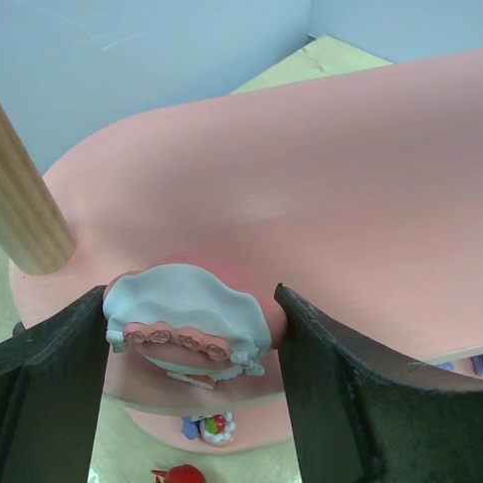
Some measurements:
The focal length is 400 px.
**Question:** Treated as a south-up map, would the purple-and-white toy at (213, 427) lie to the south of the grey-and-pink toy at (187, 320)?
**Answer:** no

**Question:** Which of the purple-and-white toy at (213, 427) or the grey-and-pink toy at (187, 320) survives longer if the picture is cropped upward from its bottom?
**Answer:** the grey-and-pink toy

